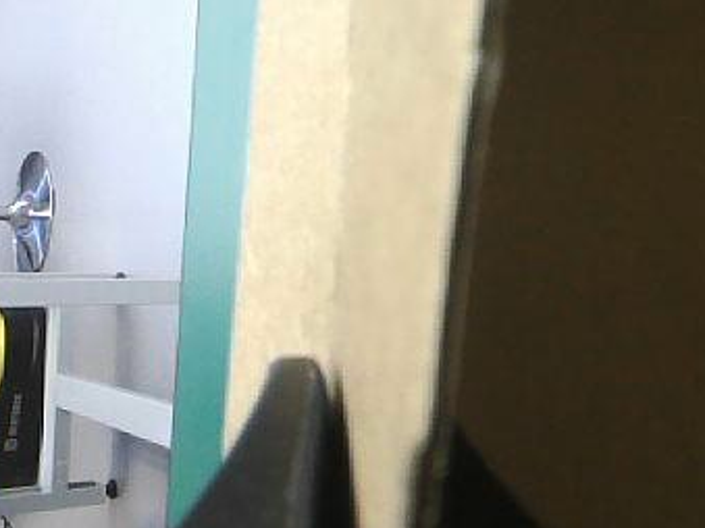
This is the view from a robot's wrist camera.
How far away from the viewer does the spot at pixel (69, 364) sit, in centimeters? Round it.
~287cm.
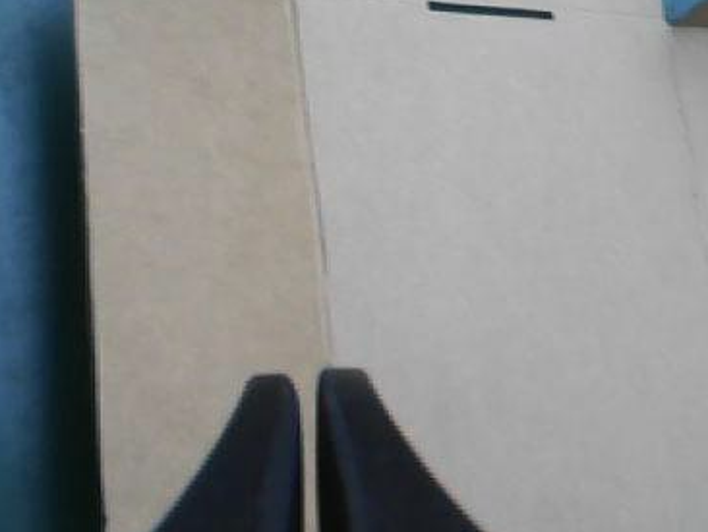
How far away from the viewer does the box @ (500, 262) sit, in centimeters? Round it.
~36cm.
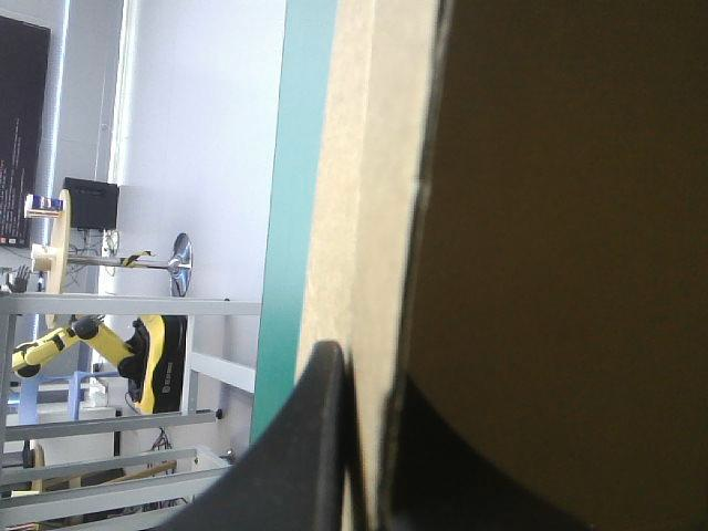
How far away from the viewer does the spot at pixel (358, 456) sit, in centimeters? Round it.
~9cm.
